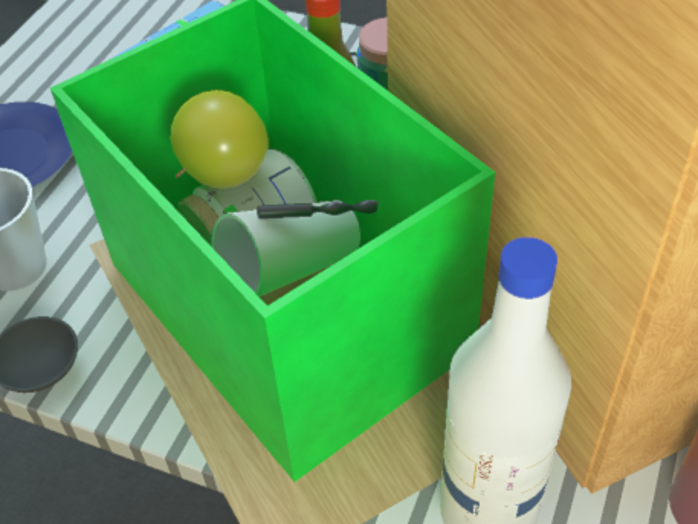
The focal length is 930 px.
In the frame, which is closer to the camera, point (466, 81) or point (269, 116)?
point (466, 81)

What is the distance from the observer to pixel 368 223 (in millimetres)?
858

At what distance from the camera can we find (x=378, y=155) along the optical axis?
77.6 centimetres

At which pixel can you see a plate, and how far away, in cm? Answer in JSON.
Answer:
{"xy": [6, 142], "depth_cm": 102.9}

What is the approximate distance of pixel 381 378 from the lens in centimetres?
74.1

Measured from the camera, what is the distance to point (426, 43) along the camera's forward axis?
0.705m

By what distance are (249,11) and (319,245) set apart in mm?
224

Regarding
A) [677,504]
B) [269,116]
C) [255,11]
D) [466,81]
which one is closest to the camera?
[466,81]

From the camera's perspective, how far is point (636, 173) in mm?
515

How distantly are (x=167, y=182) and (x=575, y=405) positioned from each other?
0.427 metres

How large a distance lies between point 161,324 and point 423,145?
31.3cm

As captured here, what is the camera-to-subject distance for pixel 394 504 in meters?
0.738

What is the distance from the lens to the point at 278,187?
82.0 centimetres

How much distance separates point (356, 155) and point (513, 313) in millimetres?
323

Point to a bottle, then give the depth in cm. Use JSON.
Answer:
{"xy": [504, 410], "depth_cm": 56.2}

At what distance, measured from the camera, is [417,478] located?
0.751 m

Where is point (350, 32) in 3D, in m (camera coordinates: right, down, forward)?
(0.002, -0.280, 1.140)

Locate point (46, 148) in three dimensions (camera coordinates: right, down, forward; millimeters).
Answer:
(-331, -124, 1020)

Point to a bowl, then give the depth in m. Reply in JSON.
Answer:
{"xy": [32, 355], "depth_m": 0.841}

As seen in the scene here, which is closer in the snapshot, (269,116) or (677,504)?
(677,504)
